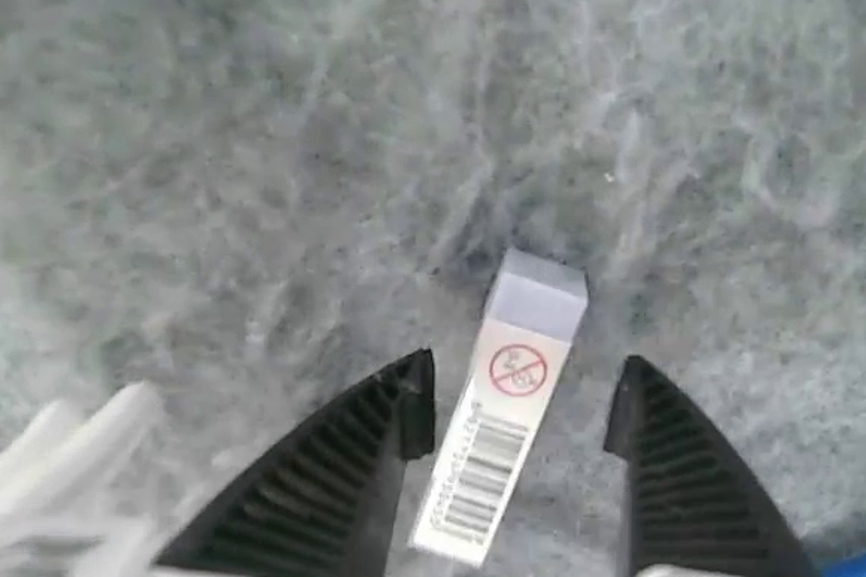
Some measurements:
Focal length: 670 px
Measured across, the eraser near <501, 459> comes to 0.015 meters.
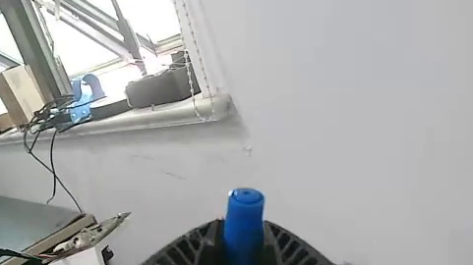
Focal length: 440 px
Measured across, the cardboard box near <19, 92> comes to 0.129 meters.
